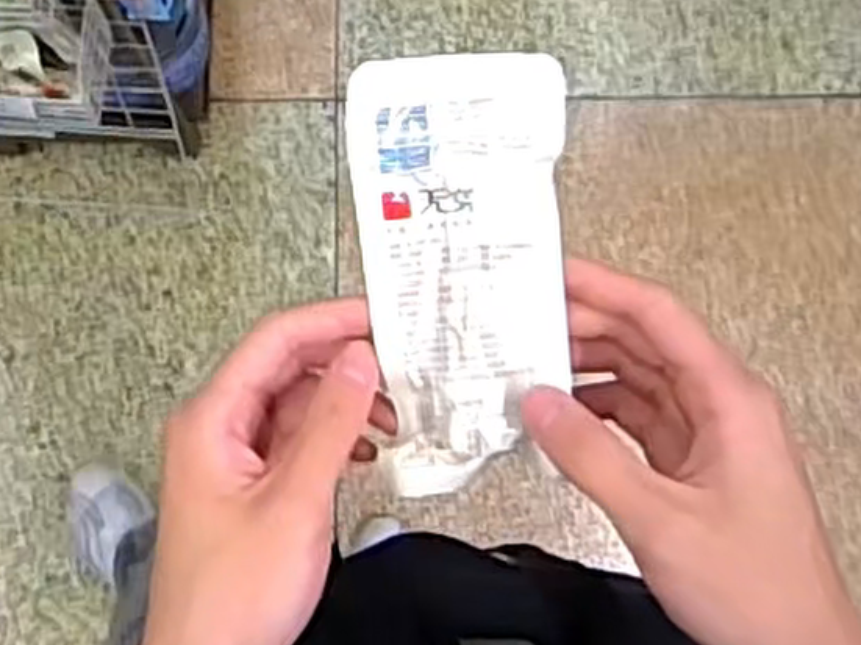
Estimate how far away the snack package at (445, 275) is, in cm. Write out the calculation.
Endpoints: (436, 56), (451, 495)
Actual span ≈ 15.6 cm
Span in pixels = √((451 − 436)² + (495 − 56)²) = 439 px
Focal length ≈ 1180 px
Distance from the camera = focal length × actual span ÷ span in pixels = 1180 × 15.6 ÷ 439 = 41.9 cm
